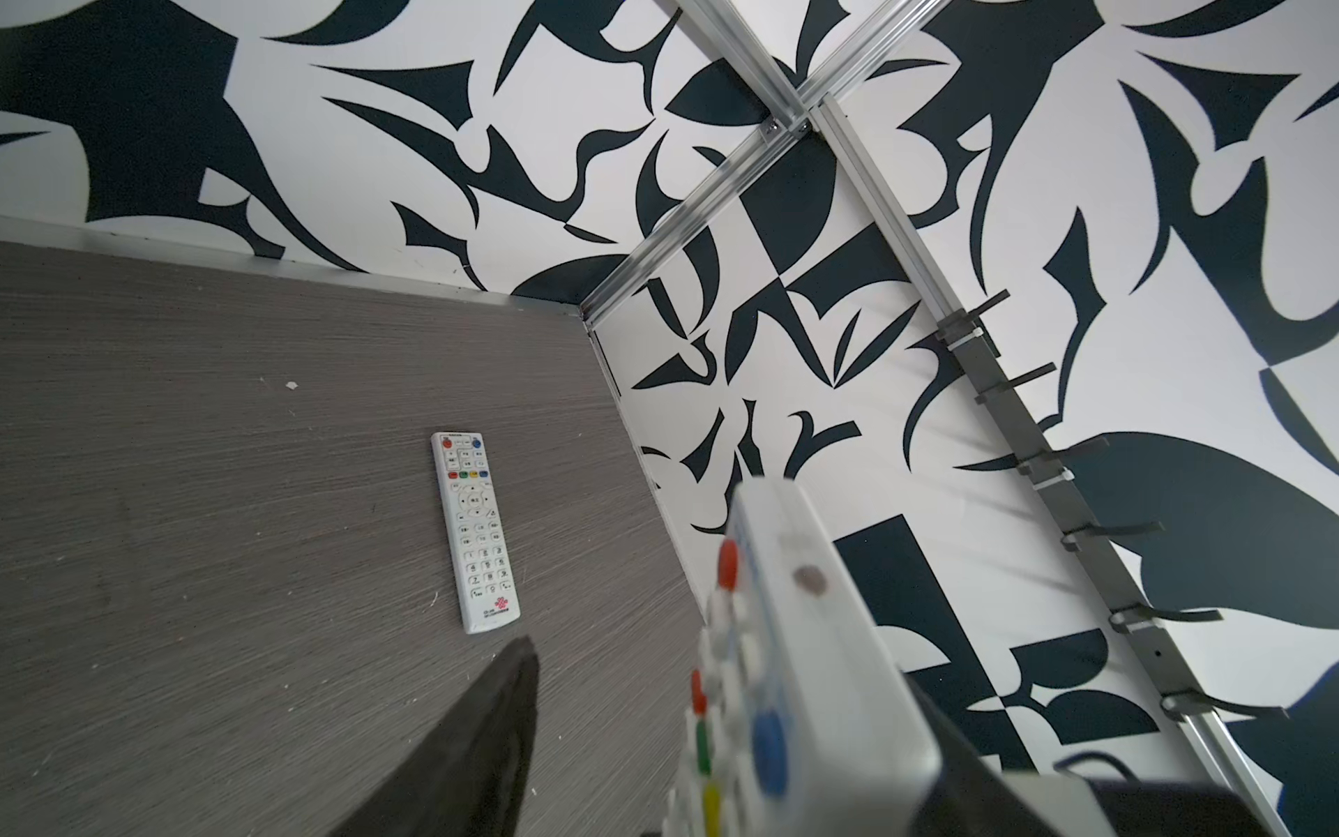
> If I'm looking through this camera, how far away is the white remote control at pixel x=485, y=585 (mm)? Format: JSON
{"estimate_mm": 428}
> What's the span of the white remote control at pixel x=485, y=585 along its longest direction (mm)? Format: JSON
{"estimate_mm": 183}
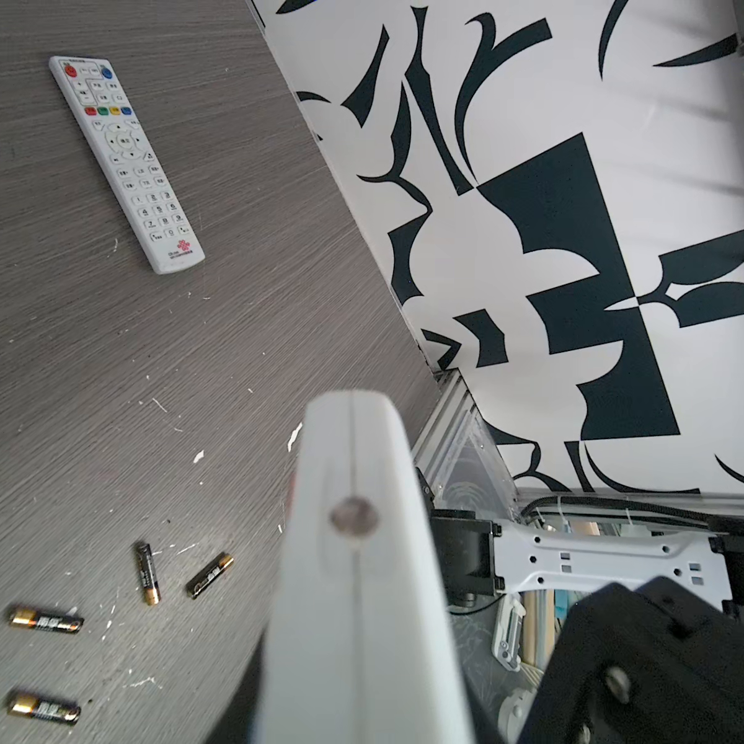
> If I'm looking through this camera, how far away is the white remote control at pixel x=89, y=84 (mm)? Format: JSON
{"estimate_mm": 358}
